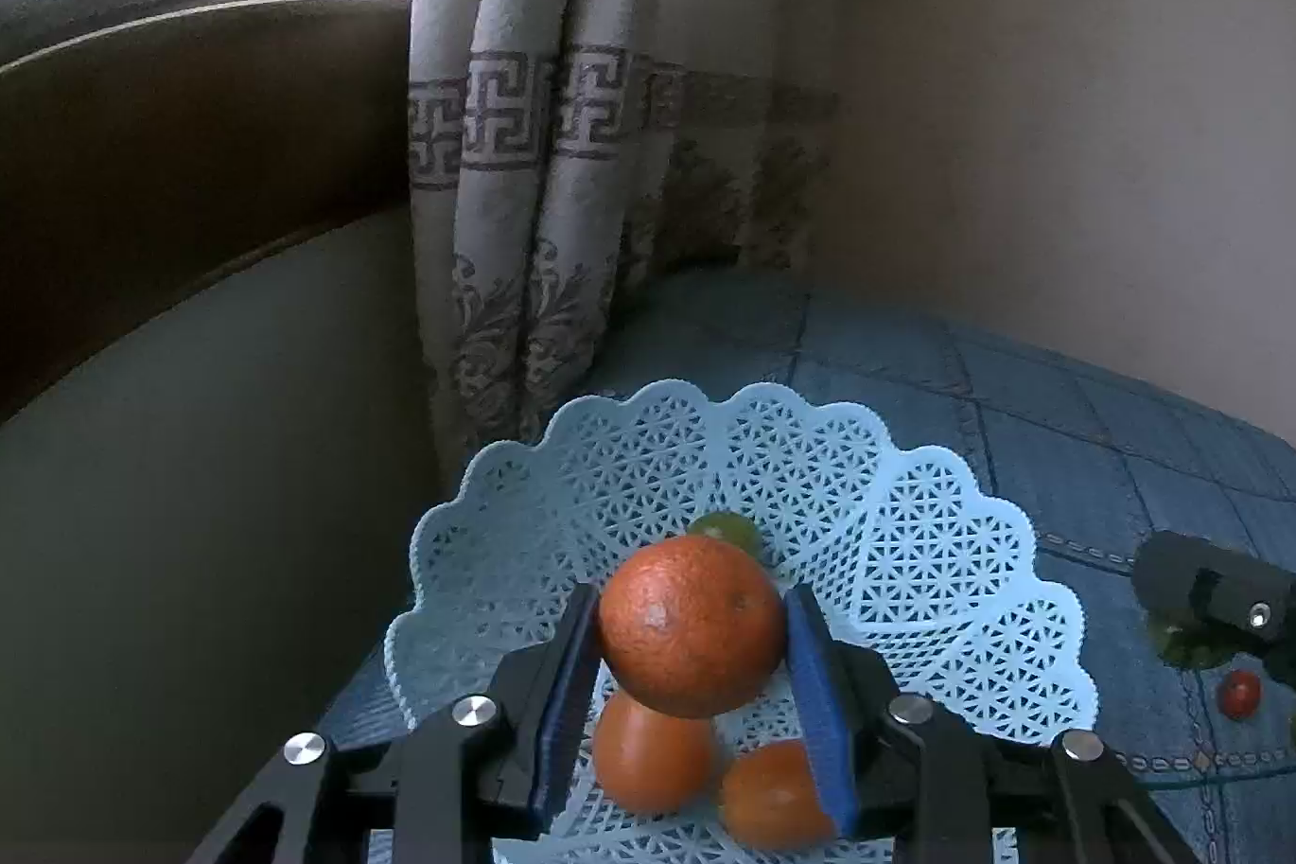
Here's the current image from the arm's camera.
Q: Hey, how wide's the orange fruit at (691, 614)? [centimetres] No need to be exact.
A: Something like 4 centimetres.
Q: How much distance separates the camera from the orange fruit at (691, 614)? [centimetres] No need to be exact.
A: The camera is 10 centimetres from the orange fruit at (691, 614).
